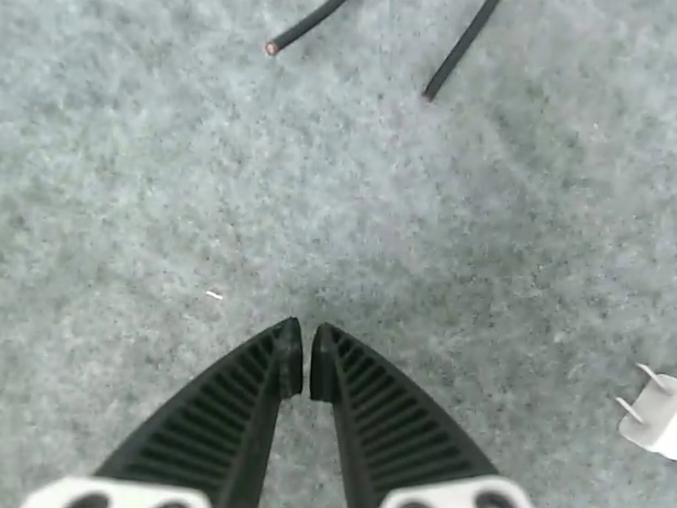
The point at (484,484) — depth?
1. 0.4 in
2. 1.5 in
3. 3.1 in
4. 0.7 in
3
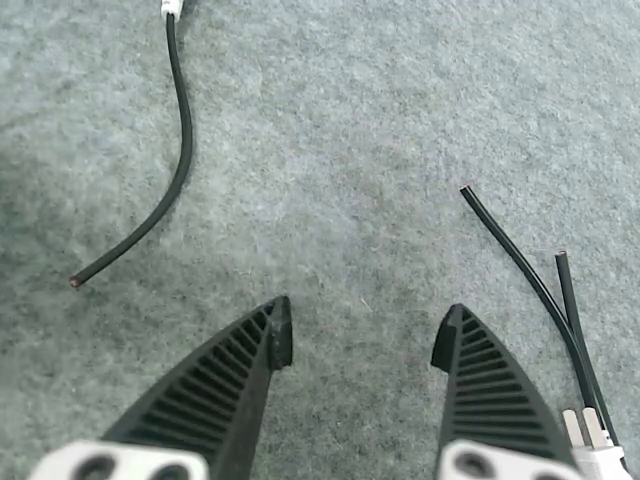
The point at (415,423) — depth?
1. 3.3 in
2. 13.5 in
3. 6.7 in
3
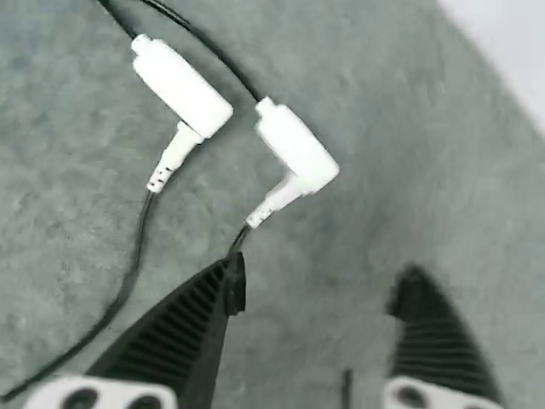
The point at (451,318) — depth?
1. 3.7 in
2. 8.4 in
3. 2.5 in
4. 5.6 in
1
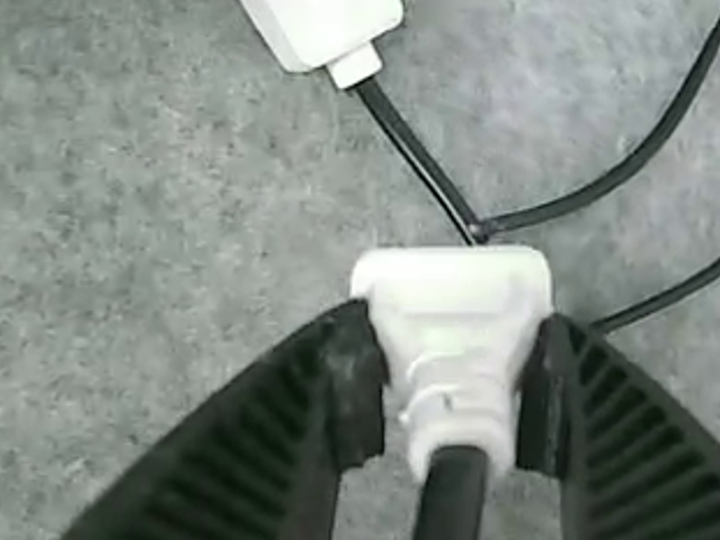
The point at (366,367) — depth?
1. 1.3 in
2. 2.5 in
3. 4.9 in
3
